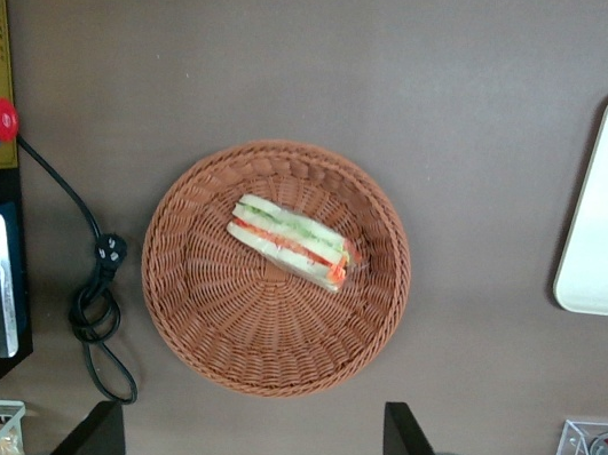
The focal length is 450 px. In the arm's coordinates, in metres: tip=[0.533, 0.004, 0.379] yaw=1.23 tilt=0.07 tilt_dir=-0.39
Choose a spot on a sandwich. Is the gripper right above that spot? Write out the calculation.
Sandwich: at (292, 241)
Where the gripper would land: (277, 250)
Error right in the picture ≈ 0.016 m
Error up in the picture ≈ 0.010 m
Picture right, in the arm's axes = (cos(yaw), sin(yaw)) = (cos(1.23), sin(1.23)) = (0.334, 0.942)
Picture up, in the arm's axes = (-sin(yaw), cos(yaw)) = (-0.942, 0.334)
Move = error right · picture right + error up · picture up = 0.016 · (0.334, 0.942) + 0.010 · (-0.942, 0.334) = (-0.004, 0.018) m
Target = tip + move = (0.533, 0.004) + (-0.004, 0.018) = (0.529, 0.022) m
Distance to move = √((-0.004)² + 0.018²) = 0.018 m
Lined up (within 0.02 m)? 0.018 < 0.02, so yes
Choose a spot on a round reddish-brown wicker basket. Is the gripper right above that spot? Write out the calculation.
Round reddish-brown wicker basket: at (253, 342)
Where the gripper would land: (277, 250)
Error right in the picture ≈ -0.034 m
Error up in the picture ≈ -0.133 m
Picture right, in the arm's axes = (cos(yaw), sin(yaw)) = (cos(1.23), sin(1.23)) = (0.334, 0.942)
Picture up, in the arm's axes = (-sin(yaw), cos(yaw)) = (-0.942, 0.334)
Move = error right · picture right + error up · picture up = -0.034 · (0.334, 0.942) + (-0.133) · (-0.942, 0.334) = (0.114, -0.076) m
Target = tip + move = (0.533, 0.004) + (0.114, -0.076) = (0.647, -0.072) m
Distance to move = √(0.114² + (-0.076)²) = 0.137 m
Lined up (within 0.02 m)? 0.137 ≥ 0.02, so no
